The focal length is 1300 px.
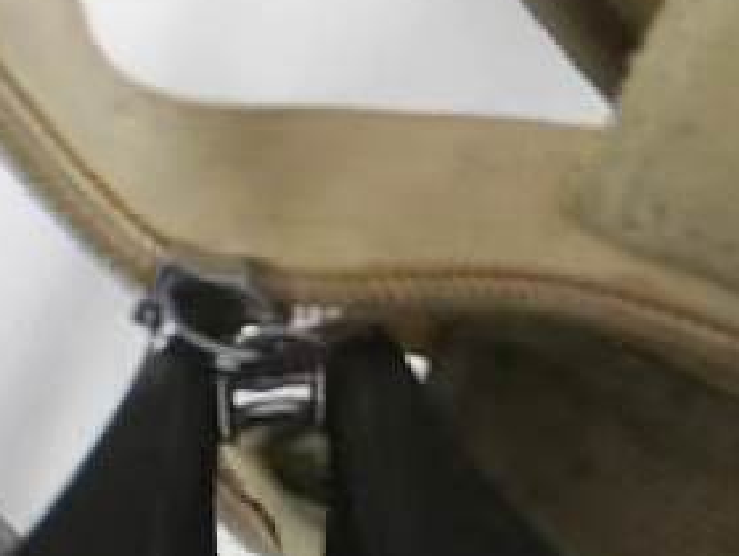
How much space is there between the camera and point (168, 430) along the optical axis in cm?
9.9

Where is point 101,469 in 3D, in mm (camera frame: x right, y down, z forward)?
(-19, 14, 94)

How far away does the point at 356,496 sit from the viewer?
96 mm

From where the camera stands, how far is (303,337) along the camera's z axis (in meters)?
0.110

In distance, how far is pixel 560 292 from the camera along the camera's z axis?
10.7cm

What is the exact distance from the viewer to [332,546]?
0.114 m

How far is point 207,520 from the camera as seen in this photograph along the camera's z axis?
0.103 metres

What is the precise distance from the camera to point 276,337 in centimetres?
11.0

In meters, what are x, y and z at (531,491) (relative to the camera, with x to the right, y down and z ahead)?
(0.014, 0.018, 0.116)

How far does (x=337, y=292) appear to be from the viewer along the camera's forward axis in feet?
0.355
